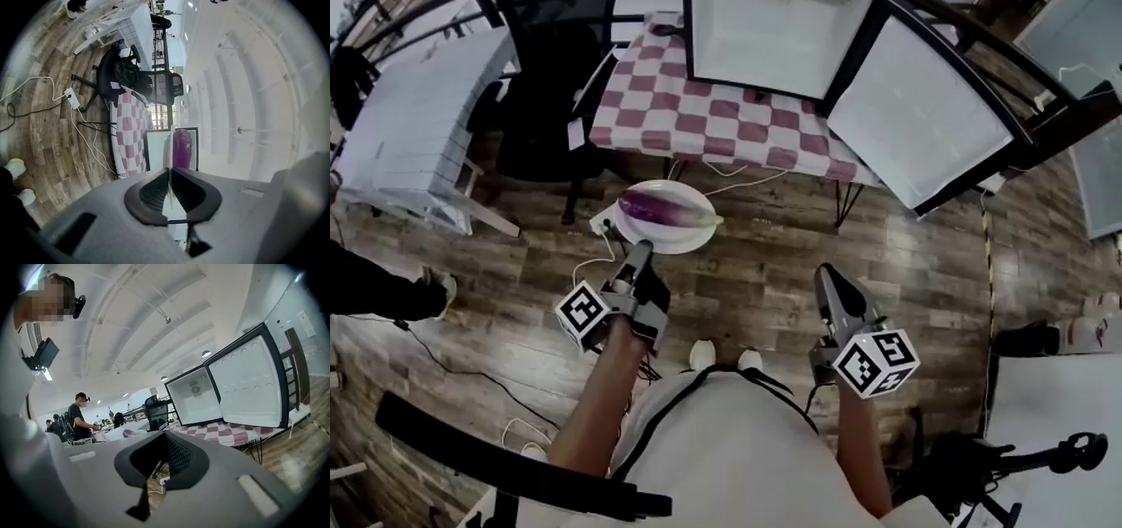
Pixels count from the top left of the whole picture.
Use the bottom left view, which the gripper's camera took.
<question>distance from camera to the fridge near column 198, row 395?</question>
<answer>approximately 32.8 in</answer>
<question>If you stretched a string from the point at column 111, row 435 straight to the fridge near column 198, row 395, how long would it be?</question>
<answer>approximately 72.2 in</answer>
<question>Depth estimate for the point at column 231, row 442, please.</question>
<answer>approximately 12.8 in</answer>
